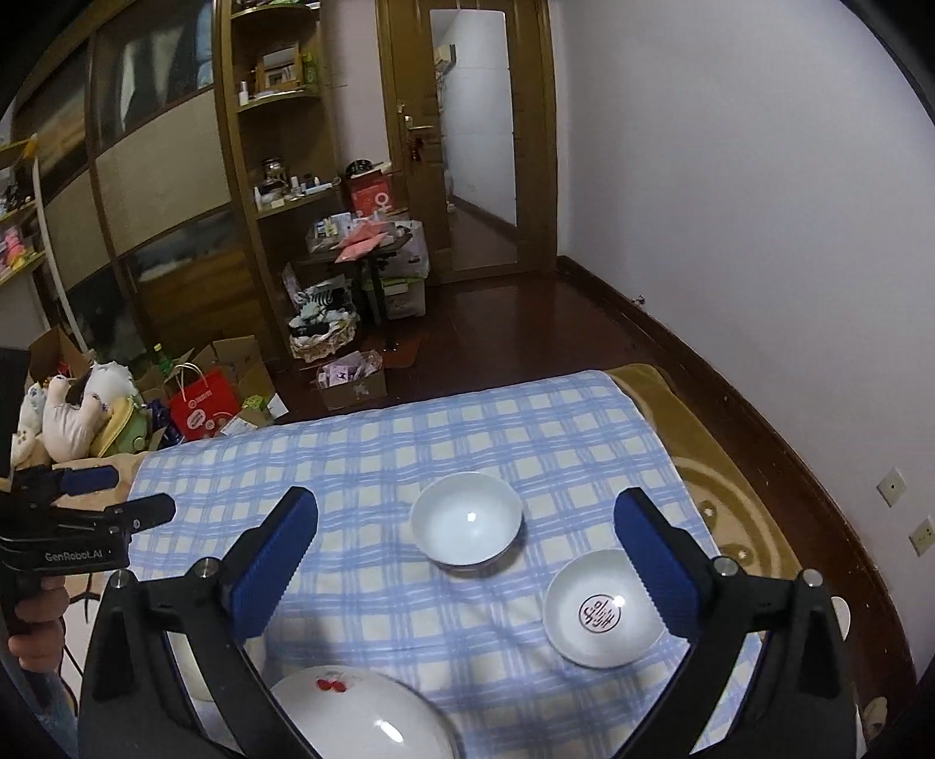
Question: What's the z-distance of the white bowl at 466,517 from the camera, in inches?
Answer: 15.3

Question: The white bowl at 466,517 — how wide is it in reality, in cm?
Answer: 11.3

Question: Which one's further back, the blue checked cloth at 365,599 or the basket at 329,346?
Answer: basket

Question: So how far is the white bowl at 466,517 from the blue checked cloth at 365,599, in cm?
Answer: 14.6

